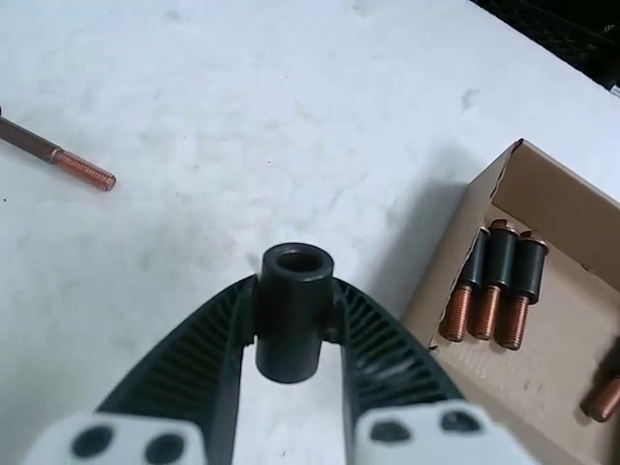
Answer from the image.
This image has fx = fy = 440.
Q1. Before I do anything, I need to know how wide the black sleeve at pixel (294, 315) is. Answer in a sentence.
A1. Side to side, the width of the black sleeve at pixel (294, 315) is about 2.6 cm.

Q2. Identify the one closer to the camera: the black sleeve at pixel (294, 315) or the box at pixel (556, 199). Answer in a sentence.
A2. Of the black sleeve at pixel (294, 315) and the box at pixel (556, 199), the shallower in depth is the black sleeve.

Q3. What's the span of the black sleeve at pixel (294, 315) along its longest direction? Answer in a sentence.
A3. The longest side of the black sleeve at pixel (294, 315) is approximately 4.1 cm.

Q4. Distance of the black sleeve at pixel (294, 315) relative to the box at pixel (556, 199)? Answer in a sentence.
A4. The estimated distance from the black sleeve at pixel (294, 315) to the box at pixel (556, 199) is 20.7 cm.

